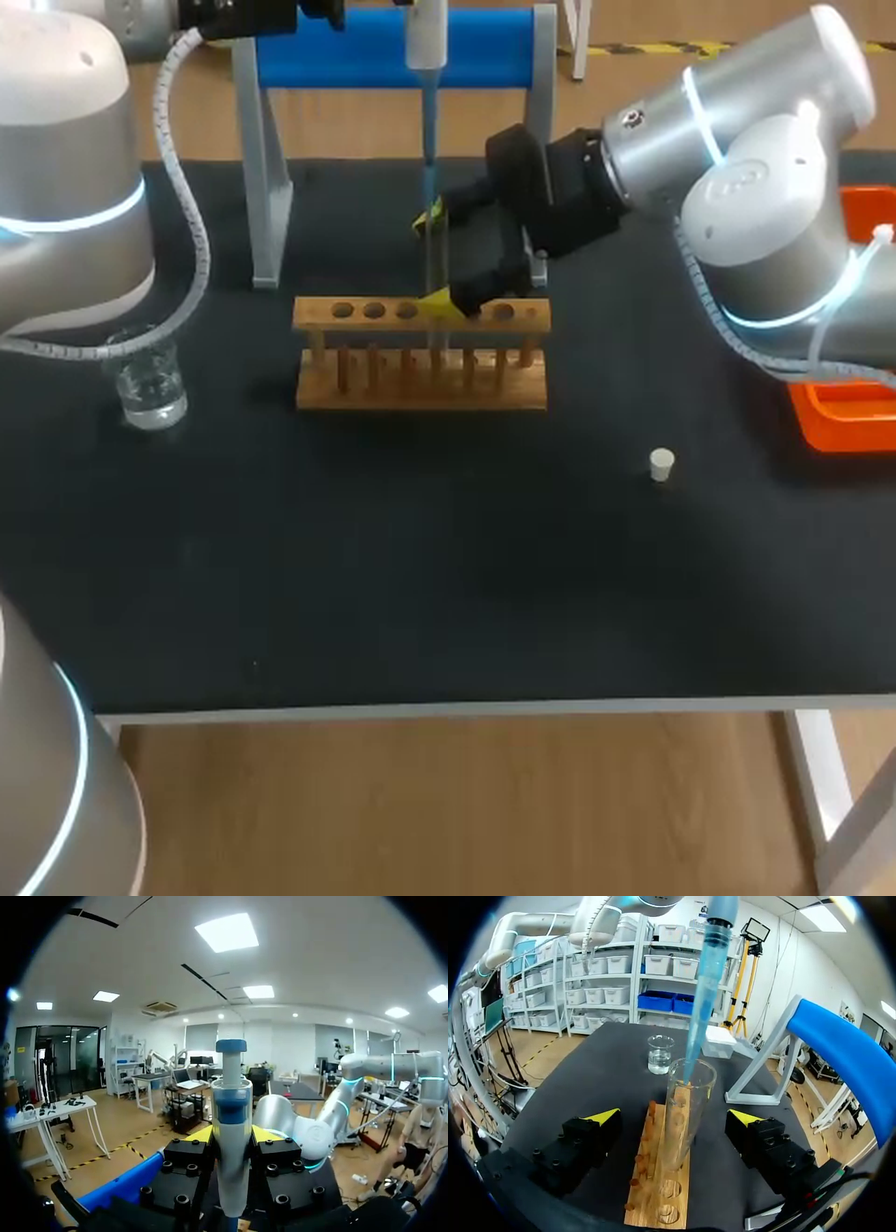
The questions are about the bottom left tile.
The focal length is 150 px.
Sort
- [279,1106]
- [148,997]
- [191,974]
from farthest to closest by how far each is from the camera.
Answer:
[148,997] → [191,974] → [279,1106]

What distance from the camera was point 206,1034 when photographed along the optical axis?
5.893 meters

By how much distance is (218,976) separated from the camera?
7.438ft

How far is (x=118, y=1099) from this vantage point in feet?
10.653

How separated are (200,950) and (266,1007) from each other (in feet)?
8.369

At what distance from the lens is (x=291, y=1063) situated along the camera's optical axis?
16.198 feet

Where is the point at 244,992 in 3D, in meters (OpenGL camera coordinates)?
(0.306, 1.727, -2.936)

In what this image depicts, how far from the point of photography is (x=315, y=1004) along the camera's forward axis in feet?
9.890

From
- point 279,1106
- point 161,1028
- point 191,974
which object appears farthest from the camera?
point 161,1028

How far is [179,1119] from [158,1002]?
117.94 inches

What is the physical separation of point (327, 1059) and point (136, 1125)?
580.4cm

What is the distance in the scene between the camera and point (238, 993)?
10.004ft

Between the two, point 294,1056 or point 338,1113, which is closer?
point 338,1113

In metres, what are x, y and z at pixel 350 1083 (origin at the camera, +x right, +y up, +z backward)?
(0.448, -0.049, -0.423)

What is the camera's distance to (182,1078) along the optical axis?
233.9 centimetres

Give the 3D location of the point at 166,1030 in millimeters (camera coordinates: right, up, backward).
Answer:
(-2572, 1619, -5464)

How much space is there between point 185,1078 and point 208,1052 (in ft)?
11.936

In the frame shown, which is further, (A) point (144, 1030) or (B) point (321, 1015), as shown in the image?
(A) point (144, 1030)

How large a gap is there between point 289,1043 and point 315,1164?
5.143 metres

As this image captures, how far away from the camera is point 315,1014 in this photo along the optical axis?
11.711 feet

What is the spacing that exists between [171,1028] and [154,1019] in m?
1.045

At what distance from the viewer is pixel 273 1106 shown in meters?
0.327
